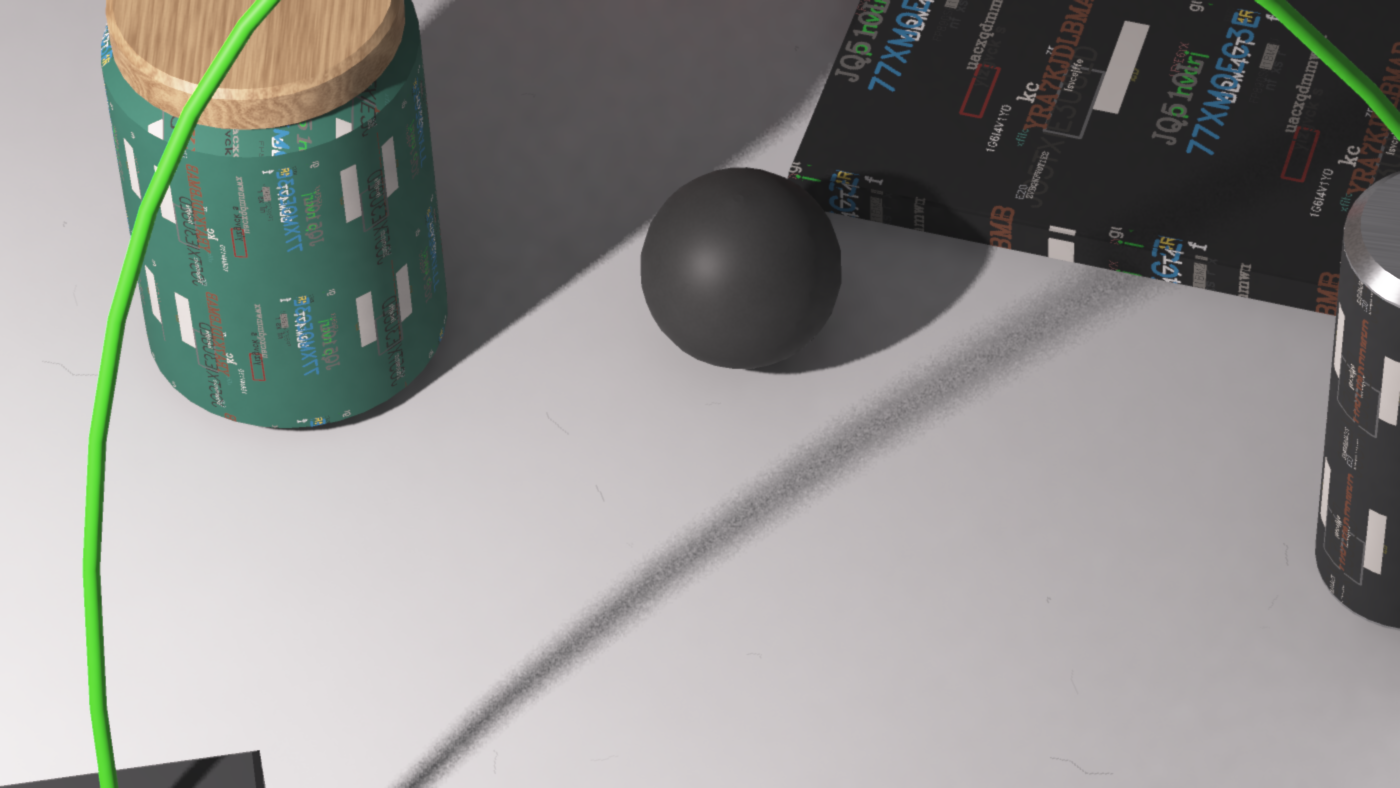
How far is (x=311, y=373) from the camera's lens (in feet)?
4.646

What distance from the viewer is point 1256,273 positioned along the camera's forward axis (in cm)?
145.2

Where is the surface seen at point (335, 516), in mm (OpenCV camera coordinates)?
(-101, 34, 1418)

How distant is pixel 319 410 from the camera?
1.428 metres

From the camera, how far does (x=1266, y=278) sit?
4.765 feet

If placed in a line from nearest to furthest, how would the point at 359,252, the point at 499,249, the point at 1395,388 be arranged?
1. the point at 1395,388
2. the point at 359,252
3. the point at 499,249

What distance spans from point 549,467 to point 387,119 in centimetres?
12.0

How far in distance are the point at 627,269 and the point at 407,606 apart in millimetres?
137

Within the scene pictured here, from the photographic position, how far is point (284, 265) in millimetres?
1382

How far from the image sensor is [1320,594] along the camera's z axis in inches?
54.65

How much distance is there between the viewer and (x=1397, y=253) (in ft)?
4.226

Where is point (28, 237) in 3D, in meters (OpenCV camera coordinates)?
(-0.196, -0.046, 1.492)

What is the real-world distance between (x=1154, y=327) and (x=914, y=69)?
115mm

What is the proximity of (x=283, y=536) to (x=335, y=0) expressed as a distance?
15.5 centimetres

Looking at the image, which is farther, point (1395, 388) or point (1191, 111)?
point (1191, 111)

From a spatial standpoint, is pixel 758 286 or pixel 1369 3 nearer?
pixel 758 286

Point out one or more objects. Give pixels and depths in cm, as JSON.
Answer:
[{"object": "ball", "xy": [741, 268], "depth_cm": 140.8}]

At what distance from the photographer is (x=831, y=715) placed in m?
1.366
